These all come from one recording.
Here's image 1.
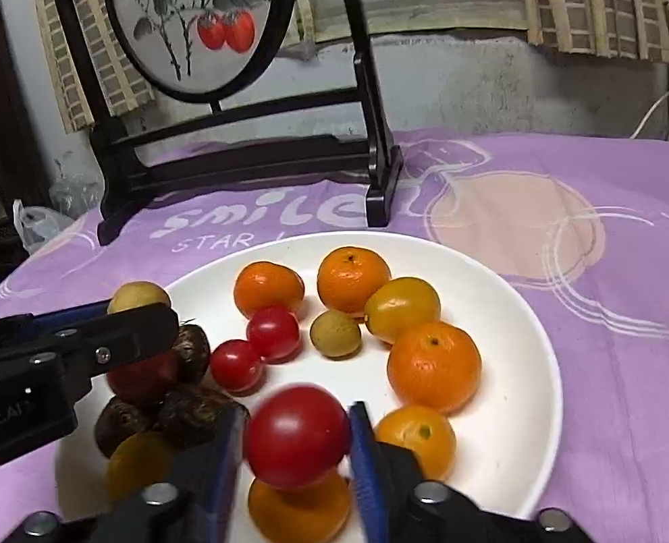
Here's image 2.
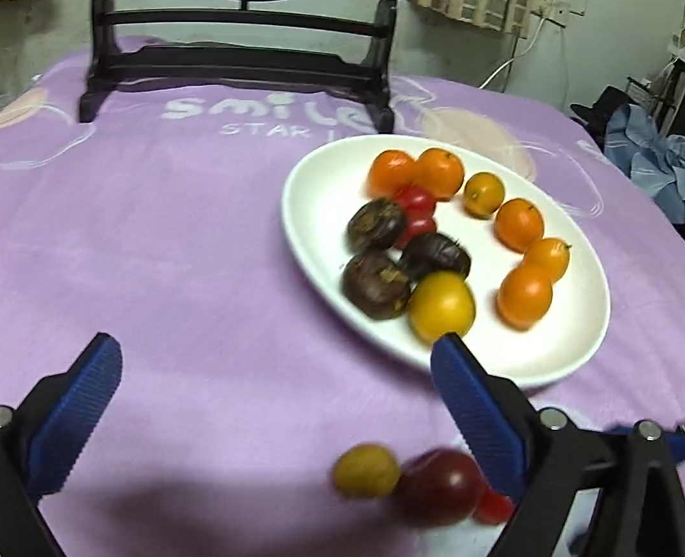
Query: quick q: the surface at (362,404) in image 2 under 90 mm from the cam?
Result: No
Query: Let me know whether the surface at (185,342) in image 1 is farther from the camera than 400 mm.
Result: No
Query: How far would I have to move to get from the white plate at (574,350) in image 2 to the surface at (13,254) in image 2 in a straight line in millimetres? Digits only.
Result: 361
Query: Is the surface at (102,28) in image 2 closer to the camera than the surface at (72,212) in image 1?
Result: Yes
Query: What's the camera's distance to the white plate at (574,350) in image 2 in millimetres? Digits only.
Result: 216
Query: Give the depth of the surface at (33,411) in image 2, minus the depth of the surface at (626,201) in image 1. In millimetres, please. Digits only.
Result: -239
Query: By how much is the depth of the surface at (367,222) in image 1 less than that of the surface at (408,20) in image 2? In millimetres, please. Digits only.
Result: 559
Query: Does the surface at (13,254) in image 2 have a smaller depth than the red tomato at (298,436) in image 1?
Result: No
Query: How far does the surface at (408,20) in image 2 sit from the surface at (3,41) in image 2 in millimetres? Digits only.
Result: 1206
